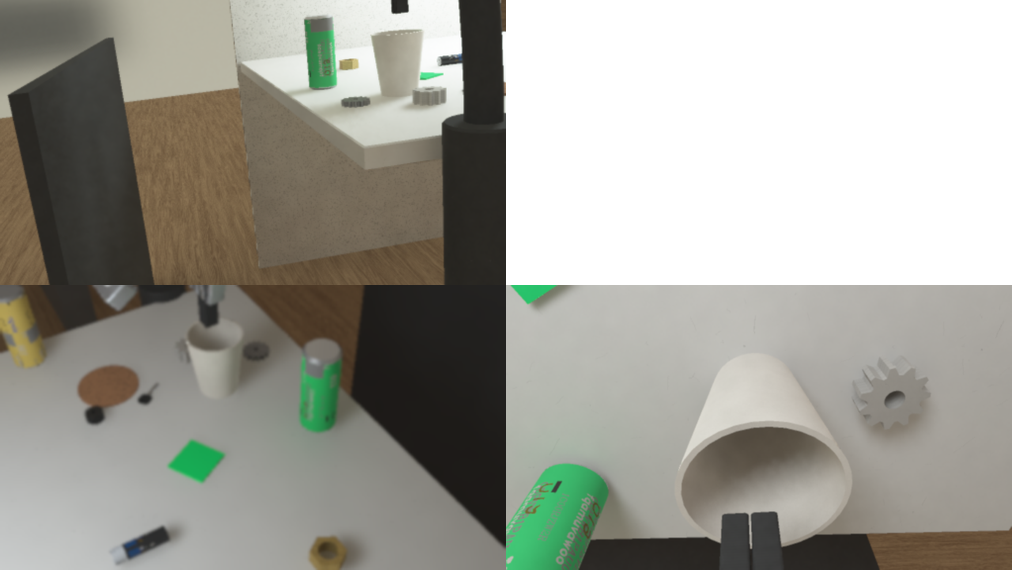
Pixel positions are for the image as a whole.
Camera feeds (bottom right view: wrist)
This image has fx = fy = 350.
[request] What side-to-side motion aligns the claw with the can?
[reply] 12.7 centimetres to the left
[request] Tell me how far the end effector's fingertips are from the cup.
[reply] Approximately 10.4 centimetres
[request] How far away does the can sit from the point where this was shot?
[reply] Approximately 23.1 centimetres
